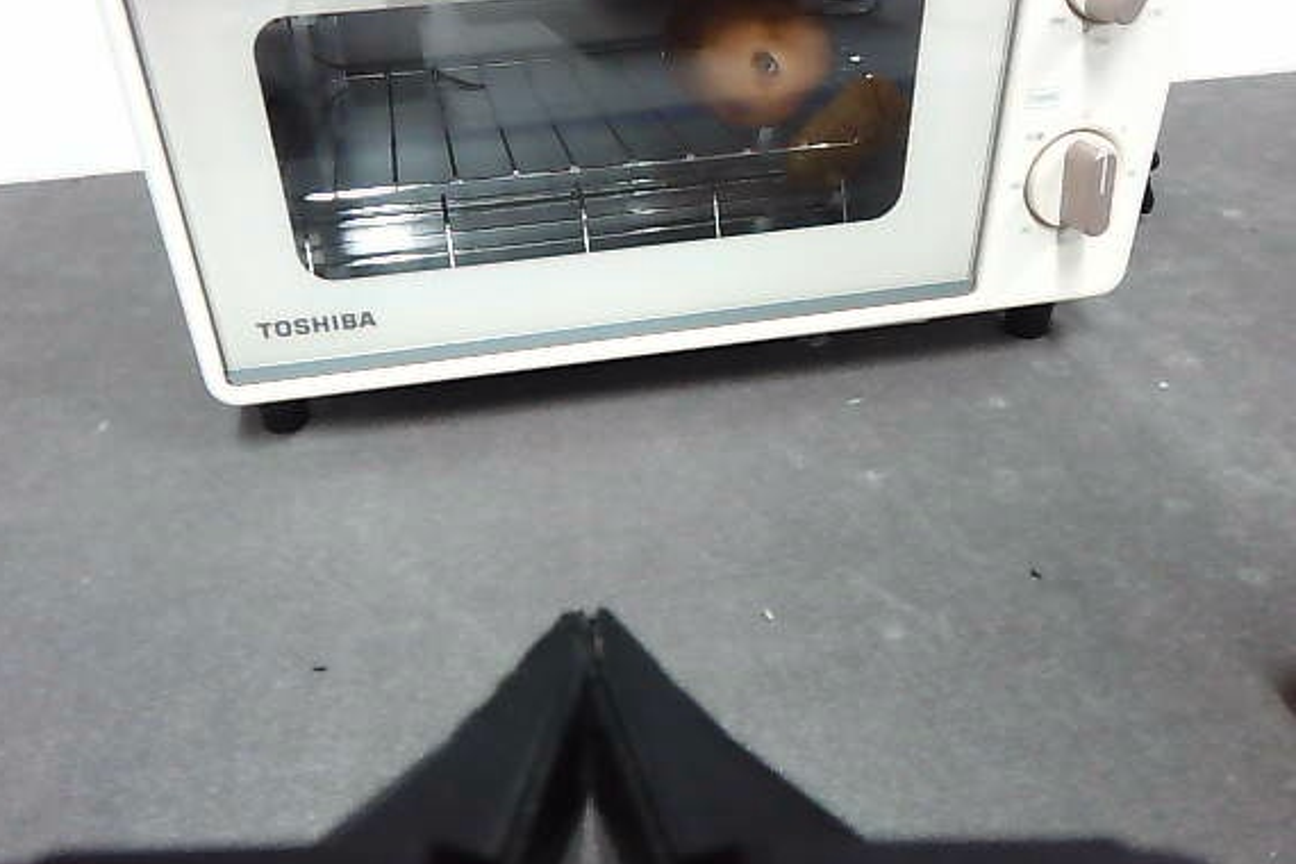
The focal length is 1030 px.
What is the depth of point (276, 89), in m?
0.326
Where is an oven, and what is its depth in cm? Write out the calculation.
Pixel: (799, 160)
Edges: (142, 146), (1153, 146)
Span in the image = 1153 - 142 = 1011 px
Physical span: about 35.3 cm
Distance from the camera = focal length * physical span / span in the image = 1030 * 35.3 / 1011 = 36.0 cm
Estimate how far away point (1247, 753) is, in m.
0.259
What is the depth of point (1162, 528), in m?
0.335
